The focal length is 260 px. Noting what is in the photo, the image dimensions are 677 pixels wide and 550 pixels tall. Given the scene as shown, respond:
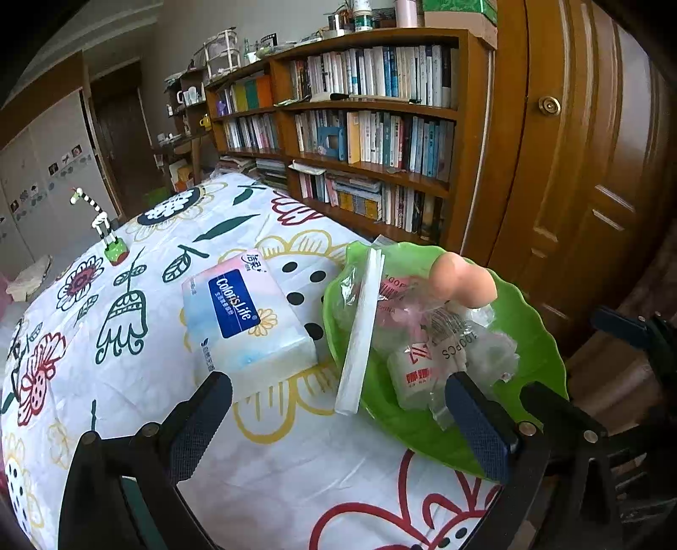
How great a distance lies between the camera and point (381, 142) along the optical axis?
816 millimetres

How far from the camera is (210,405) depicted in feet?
0.284

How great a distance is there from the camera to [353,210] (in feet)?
3.692

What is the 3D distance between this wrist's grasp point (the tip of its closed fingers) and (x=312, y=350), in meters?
0.069

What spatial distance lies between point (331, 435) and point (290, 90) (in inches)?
49.14

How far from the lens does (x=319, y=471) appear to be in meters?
0.159

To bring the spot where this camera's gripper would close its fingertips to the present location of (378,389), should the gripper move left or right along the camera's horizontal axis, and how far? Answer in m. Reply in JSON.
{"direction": "right", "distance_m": 0.029}

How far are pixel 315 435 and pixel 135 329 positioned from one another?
0.248 metres

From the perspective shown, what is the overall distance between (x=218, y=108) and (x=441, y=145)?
4.827ft

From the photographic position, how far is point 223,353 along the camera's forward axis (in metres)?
0.169

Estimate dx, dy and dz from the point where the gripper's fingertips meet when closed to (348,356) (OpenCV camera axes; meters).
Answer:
(0.005, 0.002, 0.031)

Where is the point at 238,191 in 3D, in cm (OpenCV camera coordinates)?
(-20.2, -21.2, 46.2)

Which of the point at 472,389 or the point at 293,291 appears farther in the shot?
the point at 293,291

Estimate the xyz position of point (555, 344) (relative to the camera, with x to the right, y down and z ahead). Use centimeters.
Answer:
(17.8, 3.8, 16.0)

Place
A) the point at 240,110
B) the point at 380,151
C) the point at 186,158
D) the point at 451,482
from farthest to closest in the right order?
the point at 186,158 > the point at 240,110 > the point at 380,151 > the point at 451,482

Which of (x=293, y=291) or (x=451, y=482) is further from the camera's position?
(x=293, y=291)

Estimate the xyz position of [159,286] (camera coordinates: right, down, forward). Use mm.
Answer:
(-244, -16, 291)

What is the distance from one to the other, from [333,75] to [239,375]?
105.8 centimetres

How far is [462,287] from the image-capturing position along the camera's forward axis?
0.583 ft

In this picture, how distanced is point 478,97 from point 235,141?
1.461 meters

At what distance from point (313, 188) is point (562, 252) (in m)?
1.141

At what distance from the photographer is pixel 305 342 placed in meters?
0.184

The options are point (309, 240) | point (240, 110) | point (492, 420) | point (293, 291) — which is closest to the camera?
point (492, 420)

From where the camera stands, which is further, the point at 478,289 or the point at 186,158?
the point at 186,158

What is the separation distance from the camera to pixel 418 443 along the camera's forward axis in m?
0.152

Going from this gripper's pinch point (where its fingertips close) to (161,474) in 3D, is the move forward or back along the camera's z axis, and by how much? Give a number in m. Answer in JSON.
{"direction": "back", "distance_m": 0.085}

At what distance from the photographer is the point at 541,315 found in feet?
2.880
